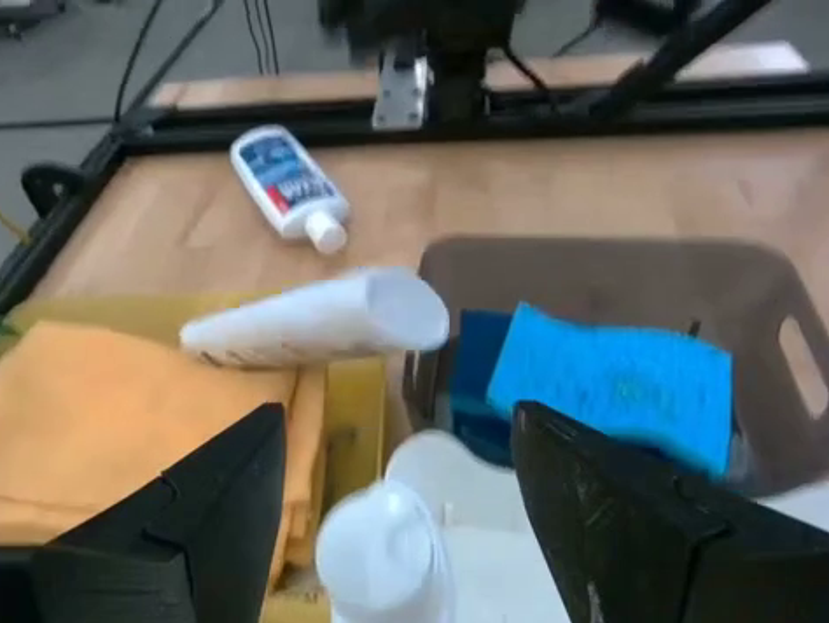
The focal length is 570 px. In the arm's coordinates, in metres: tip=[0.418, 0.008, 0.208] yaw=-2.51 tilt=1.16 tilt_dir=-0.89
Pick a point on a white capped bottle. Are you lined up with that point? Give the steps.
White capped bottle: pixel (378, 543)
Where the gripper would land if lowered straight down: (400, 486)
Gap right in the image ≈ -0.005 m
Gap up in the image ≈ -0.012 m
Image right, in the arm's axes = (cos(yaw), sin(yaw)) = (cos(-2.51), sin(-2.51)) = (-0.807, -0.590)
Image up, in the arm's axes = (-sin(yaw), cos(yaw)) = (0.590, -0.807)
Move = gap right × image right + gap up × image up = -0.005 × (-0.807, -0.590) + (-0.012) × (0.590, -0.807) = (-0.003, 0.013) m
New position = tip + move = (0.418, 0.008) + (-0.003, 0.013) = (0.415, 0.021) m
Length of the move = √((-0.003)² + 0.013²) = 0.013 m
Lined up (within 0.02 m)? 0.013 < 0.02, so yes
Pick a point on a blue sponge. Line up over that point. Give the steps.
Blue sponge: pixel (618, 378)
Where the gripper would land if lowered straight down: (400, 486)
Gap right in the image ≈ 0.105 m
Gap up in the image ≈ 0.105 m
Image right, in the arm's axes = (cos(yaw), sin(yaw)) = (cos(-2.51), sin(-2.51)) = (-0.807, -0.590)
Image up, in the arm's axes = (-sin(yaw), cos(yaw)) = (0.590, -0.807)
Move = gap right × image right + gap up × image up = 0.105 × (-0.807, -0.590) + 0.105 × (0.590, -0.807) = (-0.023, -0.147) m
New position = tip + move = (0.418, 0.008) + (-0.023, -0.147) = (0.395, -0.139) m
Length of the move = √((-0.023)² + (-0.147)²) = 0.149 m
Lined up before moving (within 0.02 m)? 0.149 ≥ 0.02, so no
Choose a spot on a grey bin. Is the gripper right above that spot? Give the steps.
Grey bin: pixel (758, 300)
Where the gripper would land if lowered straight down: (400, 486)
Gap right in the image ≈ 0.203 m
Gap up in the image ≈ 0.162 m
Image right, in the arm's axes = (cos(yaw), sin(yaw)) = (cos(-2.51), sin(-2.51)) = (-0.807, -0.590)
Image up, in the arm's axes = (-sin(yaw), cos(yaw)) = (0.590, -0.807)
Move = gap right × image right + gap up × image up = 0.203 × (-0.807, -0.590) + 0.162 × (0.590, -0.807) = (-0.068, -0.251) m
New position = tip + move = (0.418, 0.008) + (-0.068, -0.251) = (0.350, -0.243) m
Length of the move = √((-0.068)² + (-0.251)²) = 0.260 m
Lined up (within 0.02 m)? 0.260 ≥ 0.02, so no
